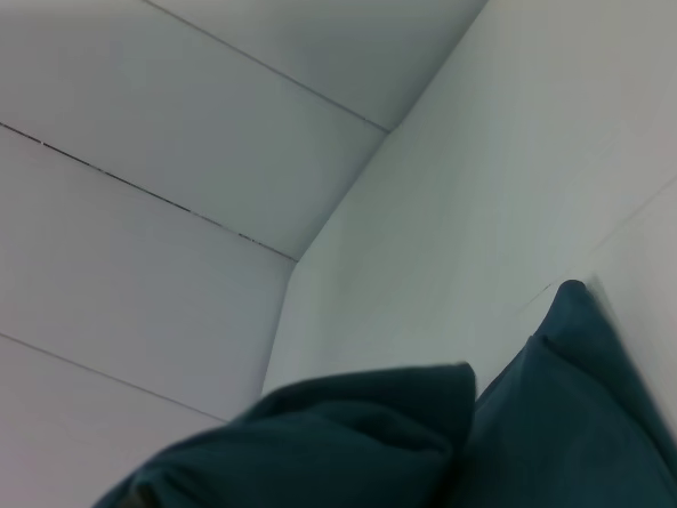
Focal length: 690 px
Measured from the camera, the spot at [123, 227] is 1.280 m away.
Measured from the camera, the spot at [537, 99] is 0.669 m away.
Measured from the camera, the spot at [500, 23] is 0.875 m away.
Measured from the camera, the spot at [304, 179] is 1.263 m away.
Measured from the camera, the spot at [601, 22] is 0.613 m away.
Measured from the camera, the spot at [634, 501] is 0.338 m away.
